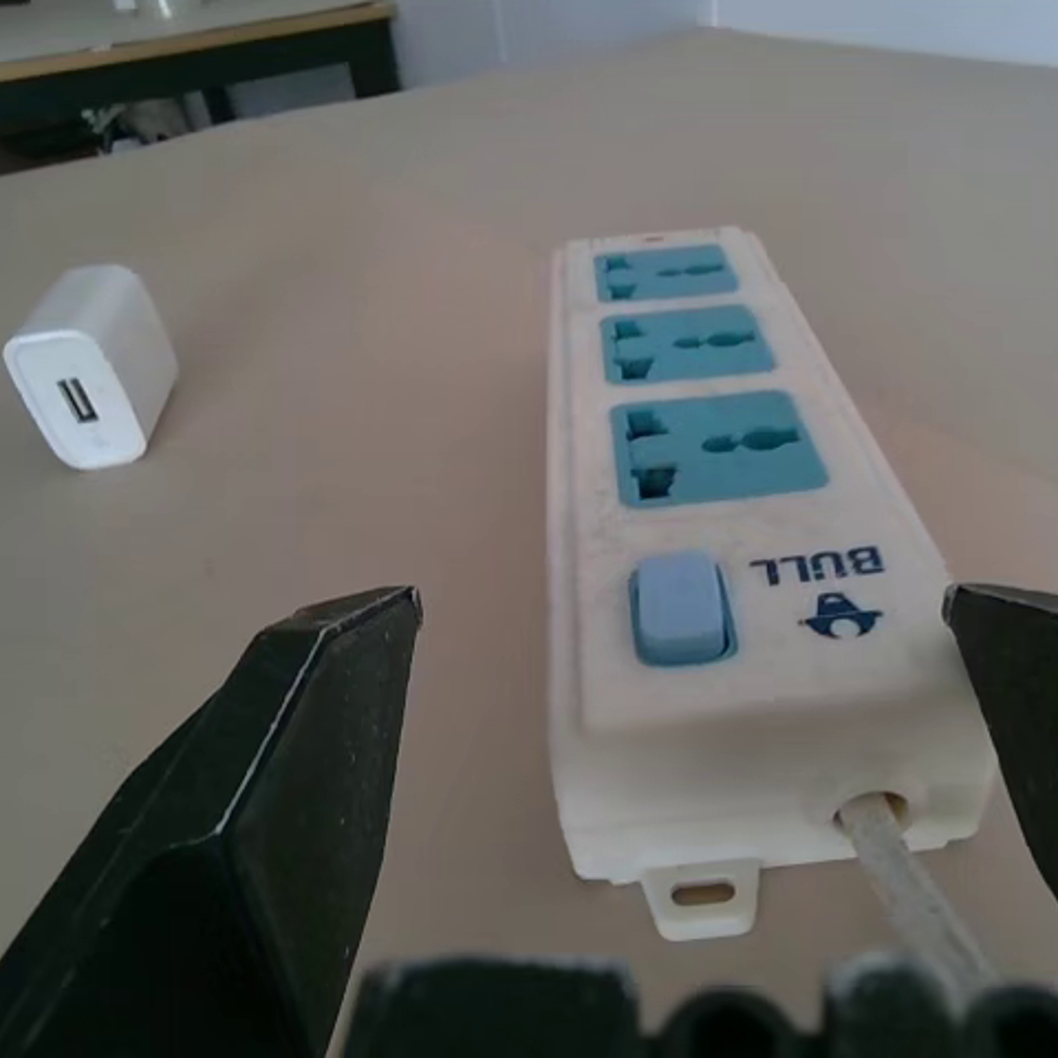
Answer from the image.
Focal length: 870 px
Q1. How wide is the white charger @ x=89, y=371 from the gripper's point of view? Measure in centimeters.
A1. The white charger @ x=89, y=371: about 4.4 centimeters.

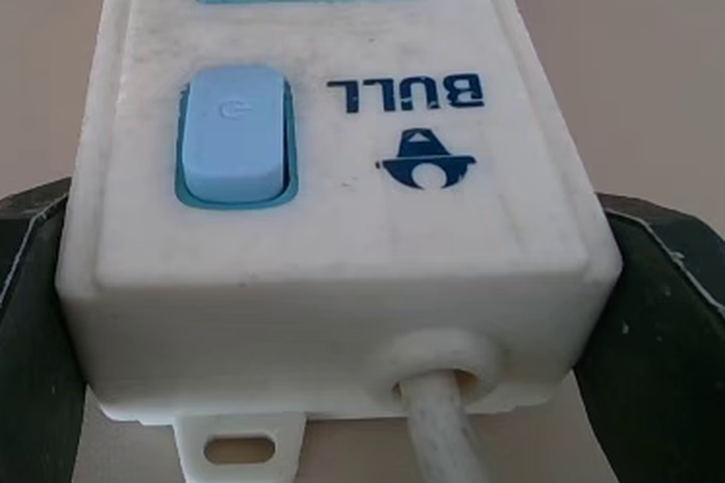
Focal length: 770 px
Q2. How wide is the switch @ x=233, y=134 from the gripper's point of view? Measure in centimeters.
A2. The switch @ x=233, y=134: about 1.1 centimeters.

